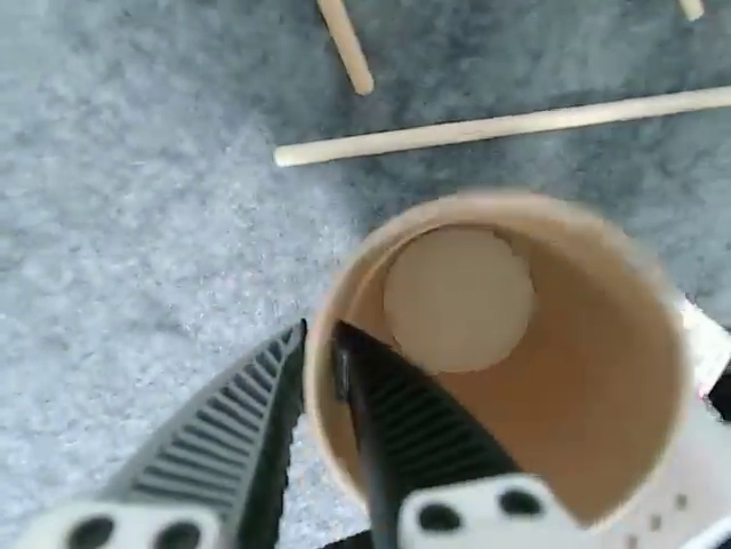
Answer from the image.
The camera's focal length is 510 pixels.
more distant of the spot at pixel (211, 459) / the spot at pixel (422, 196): the spot at pixel (422, 196)
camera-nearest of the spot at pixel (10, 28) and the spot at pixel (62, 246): the spot at pixel (10, 28)
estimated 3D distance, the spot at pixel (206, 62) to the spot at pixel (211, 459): 4.0 in
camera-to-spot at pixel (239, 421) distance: 3.8 in
